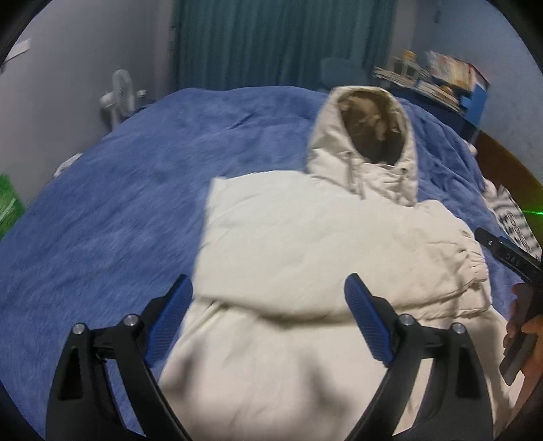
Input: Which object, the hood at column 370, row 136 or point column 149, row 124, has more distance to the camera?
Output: Point column 149, row 124 sits farther back.
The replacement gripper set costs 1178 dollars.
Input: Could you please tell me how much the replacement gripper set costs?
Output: The replacement gripper set costs 1178 dollars.
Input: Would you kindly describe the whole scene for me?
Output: A cream-coloured fabric item with a hood-like opening is spread out over dark blue patterned fabric. Dark mechanical gripper parts reach in from the bottom of the view, and there are blue-grey vertical panels or drapes in the background.
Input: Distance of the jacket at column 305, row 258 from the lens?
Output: About 0.216 metres from the camera.
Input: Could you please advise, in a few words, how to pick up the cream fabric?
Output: Pinch an edge gently and lift slowly.
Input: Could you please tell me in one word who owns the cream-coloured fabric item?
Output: Unknown
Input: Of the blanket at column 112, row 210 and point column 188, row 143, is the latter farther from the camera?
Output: yes
